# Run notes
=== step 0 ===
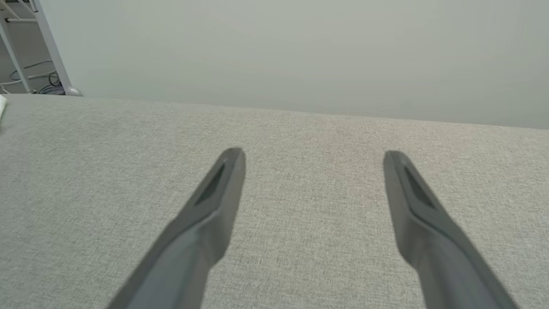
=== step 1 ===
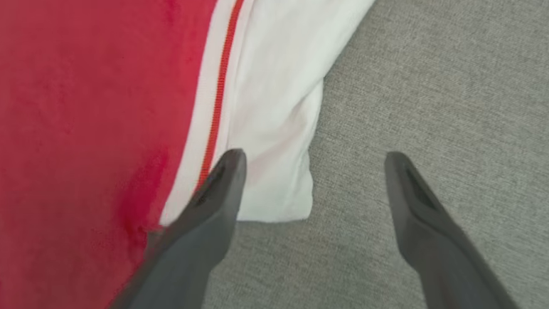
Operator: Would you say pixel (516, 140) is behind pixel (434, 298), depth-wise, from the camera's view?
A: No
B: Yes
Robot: B
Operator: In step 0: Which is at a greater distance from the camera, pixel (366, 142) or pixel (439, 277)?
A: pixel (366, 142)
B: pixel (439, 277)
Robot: A
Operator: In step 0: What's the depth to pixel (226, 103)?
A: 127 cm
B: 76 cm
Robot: B
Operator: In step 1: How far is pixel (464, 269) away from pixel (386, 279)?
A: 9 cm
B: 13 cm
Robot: A
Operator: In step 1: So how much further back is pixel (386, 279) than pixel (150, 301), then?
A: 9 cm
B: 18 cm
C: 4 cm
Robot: A
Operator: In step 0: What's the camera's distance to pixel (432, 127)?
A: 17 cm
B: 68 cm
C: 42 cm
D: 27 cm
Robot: C
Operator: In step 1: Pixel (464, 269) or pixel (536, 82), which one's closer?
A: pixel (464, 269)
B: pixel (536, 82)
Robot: A
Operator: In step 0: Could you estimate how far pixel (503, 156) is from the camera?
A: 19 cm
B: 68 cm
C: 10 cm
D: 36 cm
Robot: D
